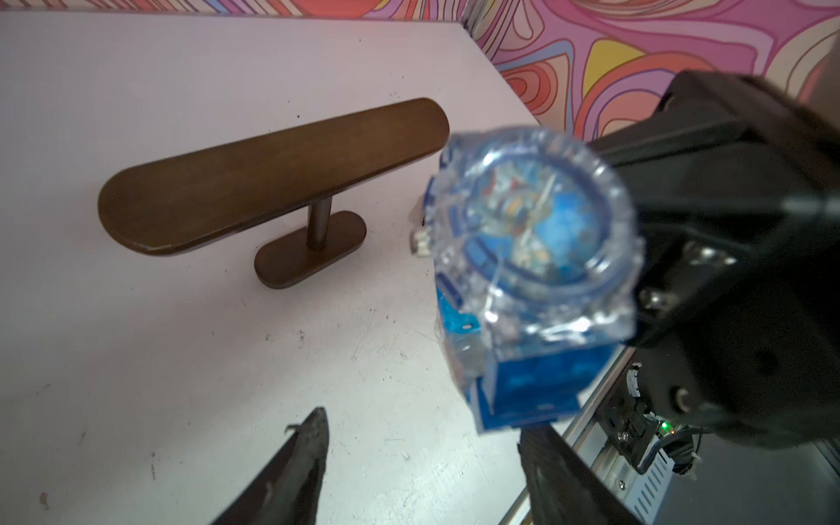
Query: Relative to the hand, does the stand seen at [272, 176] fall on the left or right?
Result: Left
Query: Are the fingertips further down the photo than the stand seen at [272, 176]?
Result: Yes
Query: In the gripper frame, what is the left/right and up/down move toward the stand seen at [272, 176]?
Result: 9.4 centimetres left; 4.7 centimetres up
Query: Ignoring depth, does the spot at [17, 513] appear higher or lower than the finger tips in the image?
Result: Lower
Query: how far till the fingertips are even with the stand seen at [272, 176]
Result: 12.4 centimetres
